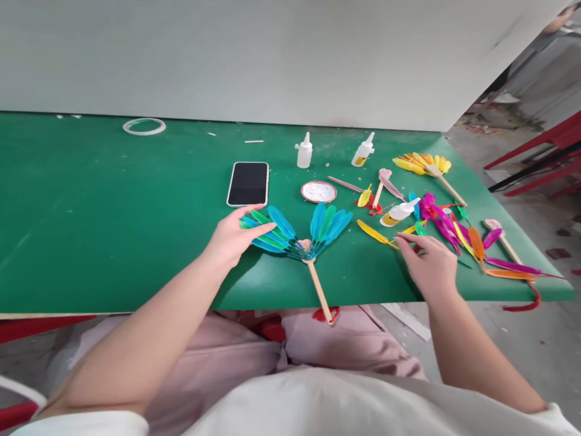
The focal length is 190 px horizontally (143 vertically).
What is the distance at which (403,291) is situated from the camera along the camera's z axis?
0.938 ft

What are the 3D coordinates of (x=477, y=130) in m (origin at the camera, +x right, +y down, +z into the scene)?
(1.896, -1.179, 1.795)

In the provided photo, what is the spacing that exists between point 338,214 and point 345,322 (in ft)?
0.824

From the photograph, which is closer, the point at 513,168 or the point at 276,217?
the point at 276,217

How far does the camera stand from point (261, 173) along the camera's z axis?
0.418 metres

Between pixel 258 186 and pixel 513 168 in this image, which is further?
pixel 513 168

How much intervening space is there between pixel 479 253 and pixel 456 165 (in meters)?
0.318

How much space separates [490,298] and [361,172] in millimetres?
392

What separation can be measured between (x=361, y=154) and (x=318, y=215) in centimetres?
23.5

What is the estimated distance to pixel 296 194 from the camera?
0.391m

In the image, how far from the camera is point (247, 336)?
0.366 metres

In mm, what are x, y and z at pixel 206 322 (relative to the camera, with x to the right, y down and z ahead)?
(-143, 238, 335)

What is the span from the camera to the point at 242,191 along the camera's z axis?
1.264 ft

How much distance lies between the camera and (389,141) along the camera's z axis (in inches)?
20.26

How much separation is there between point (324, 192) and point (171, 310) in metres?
0.337

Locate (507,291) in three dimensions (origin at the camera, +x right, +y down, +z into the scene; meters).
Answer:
(0.367, 0.164, 0.294)

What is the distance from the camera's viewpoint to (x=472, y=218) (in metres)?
0.367

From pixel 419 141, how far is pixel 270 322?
2.488ft

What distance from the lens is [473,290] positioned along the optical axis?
0.983 feet

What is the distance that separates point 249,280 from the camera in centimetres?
29.4
